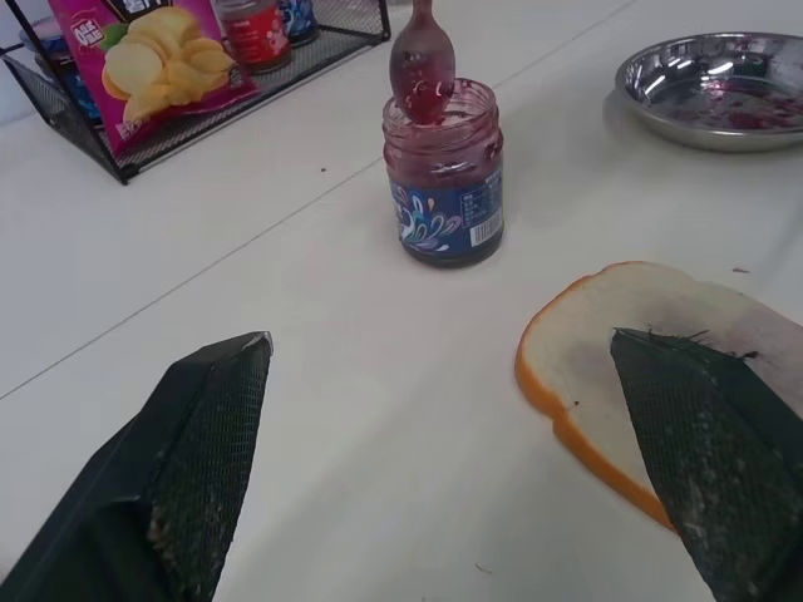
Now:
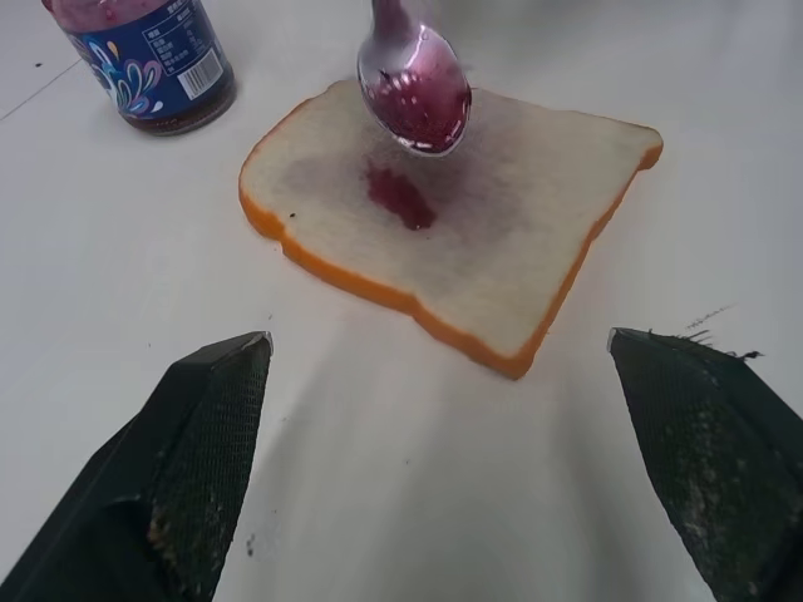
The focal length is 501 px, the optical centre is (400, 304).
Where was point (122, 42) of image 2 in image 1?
[440, 199]
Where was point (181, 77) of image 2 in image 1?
[472, 229]
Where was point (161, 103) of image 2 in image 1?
[447, 246]
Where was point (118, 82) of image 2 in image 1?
[420, 224]
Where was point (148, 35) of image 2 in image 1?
[463, 198]
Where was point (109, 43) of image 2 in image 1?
[430, 199]
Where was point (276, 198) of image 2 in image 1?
[559, 379]
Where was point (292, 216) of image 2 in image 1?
[577, 404]
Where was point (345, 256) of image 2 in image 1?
[631, 465]
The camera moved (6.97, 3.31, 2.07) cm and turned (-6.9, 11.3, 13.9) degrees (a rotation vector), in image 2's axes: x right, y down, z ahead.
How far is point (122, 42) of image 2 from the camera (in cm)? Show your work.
In image 1: (440, 199)
Lens distortion: small
Without the rotation = (440, 199) rotated by (6.9, -11.3, -13.9) degrees = (306, 139)
Parallax in x = 306 - 122 = 184 px
Pixels from centre = 306 - 400 = -94 px
Depth = (focal length * move right - pixels from centre * move ahead) / parallax = (501 * 6.97 - (-94) * 2.07) / 184 = (3491.97 - (-194.58)) / 184 = 3686.55 / 184 = 20.0 cm
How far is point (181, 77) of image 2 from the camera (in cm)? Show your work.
In image 1: (472, 229)
Lens distortion: small
Without the rotation = (472, 229) rotated by (6.9, -11.3, -13.9) degrees = (346, 163)
Parallax in x = 346 - 181 = 165 px
Pixels from centre = 346 - 400 = -54 px
Depth = (focal length * move right - pixels from centre * move ahead) / parallax = (501 * 6.97 - (-54) * 2.07) / 165 = (3491.97 - (-111.78)) / 165 = 3603.75 / 165 = 21.8 cm
